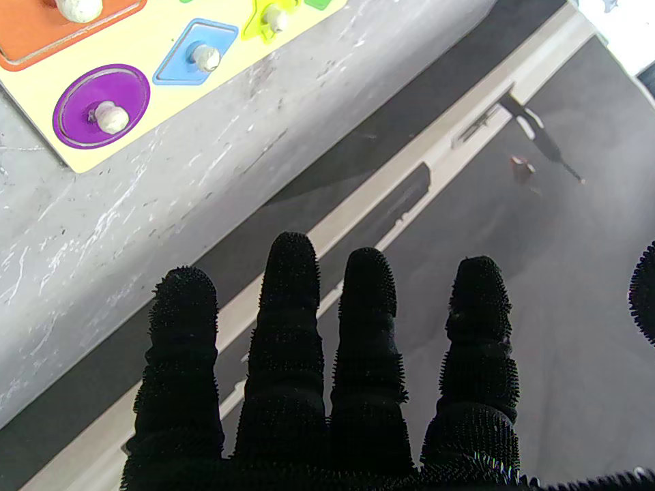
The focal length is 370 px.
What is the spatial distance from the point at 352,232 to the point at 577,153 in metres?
0.563

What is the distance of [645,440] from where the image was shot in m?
0.629

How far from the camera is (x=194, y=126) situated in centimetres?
26.9

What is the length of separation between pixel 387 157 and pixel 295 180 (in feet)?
0.557

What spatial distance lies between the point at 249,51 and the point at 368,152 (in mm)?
400

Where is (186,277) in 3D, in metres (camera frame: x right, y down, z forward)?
(-0.040, 0.009, 0.111)

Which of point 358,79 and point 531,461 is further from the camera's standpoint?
point 531,461

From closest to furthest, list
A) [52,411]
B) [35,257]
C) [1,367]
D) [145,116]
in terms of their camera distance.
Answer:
1. [145,116]
2. [35,257]
3. [1,367]
4. [52,411]

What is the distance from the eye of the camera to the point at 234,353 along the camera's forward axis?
0.494 m

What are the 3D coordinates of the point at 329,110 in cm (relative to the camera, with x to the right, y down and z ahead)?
(0.3, -16.8, 46.6)

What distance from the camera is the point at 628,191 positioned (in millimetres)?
781

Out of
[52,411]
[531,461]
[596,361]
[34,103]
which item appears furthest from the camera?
[596,361]

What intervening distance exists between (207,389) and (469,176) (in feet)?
2.176

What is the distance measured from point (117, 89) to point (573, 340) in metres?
0.758

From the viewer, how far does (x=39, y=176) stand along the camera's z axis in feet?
0.649

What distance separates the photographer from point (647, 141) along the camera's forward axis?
33.16 inches

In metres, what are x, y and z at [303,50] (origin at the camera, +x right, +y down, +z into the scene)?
(-0.019, -0.159, 0.307)

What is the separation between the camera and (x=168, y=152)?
27.0 centimetres

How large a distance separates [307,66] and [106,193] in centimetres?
19.5

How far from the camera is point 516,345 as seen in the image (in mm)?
612

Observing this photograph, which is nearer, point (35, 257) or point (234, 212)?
point (35, 257)

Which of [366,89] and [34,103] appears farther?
[366,89]

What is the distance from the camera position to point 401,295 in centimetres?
58.3
